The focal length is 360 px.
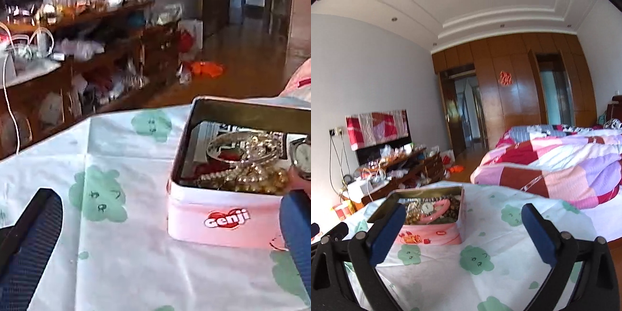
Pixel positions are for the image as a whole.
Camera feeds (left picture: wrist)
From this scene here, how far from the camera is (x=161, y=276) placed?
222 millimetres

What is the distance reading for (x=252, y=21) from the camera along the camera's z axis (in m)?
4.122

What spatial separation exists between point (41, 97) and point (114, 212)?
1082mm

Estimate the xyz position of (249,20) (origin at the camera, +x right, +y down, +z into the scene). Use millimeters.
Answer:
(1201, -1704, 4182)

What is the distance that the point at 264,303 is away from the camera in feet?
0.660

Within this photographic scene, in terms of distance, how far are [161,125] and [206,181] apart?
4.78 inches

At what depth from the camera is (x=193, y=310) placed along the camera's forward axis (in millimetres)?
199

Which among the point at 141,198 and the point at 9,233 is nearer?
the point at 9,233

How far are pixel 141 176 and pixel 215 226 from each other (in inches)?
3.83

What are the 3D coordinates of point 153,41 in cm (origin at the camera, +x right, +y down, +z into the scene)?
(-1.6, -61.3, 185.1)

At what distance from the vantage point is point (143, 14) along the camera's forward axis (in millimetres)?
1758

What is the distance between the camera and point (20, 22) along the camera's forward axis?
4.062 feet

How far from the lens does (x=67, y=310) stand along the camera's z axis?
19.4 cm

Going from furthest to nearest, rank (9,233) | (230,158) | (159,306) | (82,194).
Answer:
(230,158) → (82,194) → (159,306) → (9,233)

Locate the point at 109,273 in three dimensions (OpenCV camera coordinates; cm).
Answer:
(-3.0, 7.8, 22.3)

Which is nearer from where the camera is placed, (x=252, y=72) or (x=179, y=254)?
(x=179, y=254)

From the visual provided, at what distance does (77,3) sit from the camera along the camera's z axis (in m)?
1.369

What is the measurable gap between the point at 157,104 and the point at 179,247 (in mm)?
1714

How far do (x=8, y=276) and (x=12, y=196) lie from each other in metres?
0.215

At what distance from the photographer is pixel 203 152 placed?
34.6 centimetres

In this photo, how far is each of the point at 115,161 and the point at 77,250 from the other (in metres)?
0.110

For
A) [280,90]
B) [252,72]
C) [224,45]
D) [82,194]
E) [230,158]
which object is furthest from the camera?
[224,45]

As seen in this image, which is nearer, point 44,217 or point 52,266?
point 44,217
